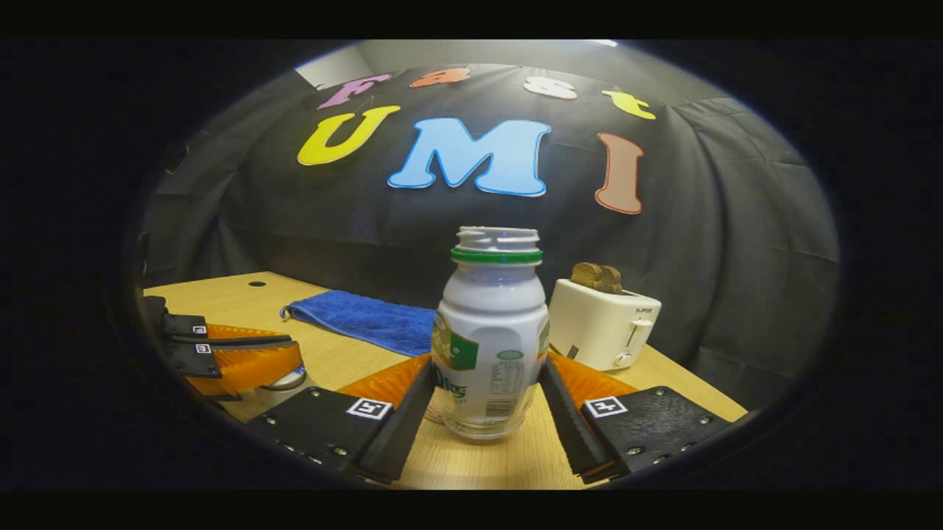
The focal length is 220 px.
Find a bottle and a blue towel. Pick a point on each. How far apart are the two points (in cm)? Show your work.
Bottle: pixel (492, 317), depth ≈ 9.7 cm
Blue towel: pixel (381, 322), depth ≈ 33.7 cm
Difference across the image ≈ 16.7 cm
Depth difference = 33.7 - 9.7 = 24.0 cm
Straight-line distance = sqrt(difference across the image^2 + depth difference^2) = sqrt(16.7^2 + 24.0^2) = 29.2 cm
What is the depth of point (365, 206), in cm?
45.5
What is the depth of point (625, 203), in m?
0.391
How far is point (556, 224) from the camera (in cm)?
42.8
